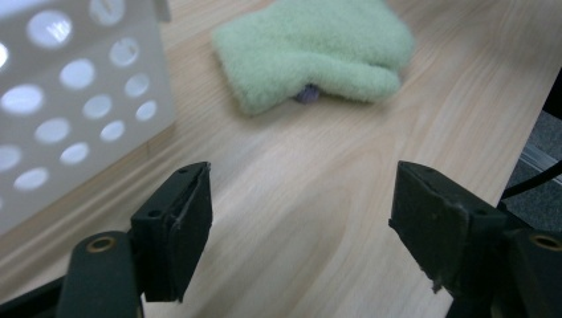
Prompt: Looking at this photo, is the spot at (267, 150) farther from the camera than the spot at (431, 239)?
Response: yes

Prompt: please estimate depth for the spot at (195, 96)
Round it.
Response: approximately 15 cm

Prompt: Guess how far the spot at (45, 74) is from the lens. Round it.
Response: approximately 8 cm

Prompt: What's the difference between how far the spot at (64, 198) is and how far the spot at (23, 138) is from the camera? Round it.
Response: approximately 3 cm

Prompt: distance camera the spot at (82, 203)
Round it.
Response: approximately 12 cm

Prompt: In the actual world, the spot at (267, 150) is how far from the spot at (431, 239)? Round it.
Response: approximately 9 cm

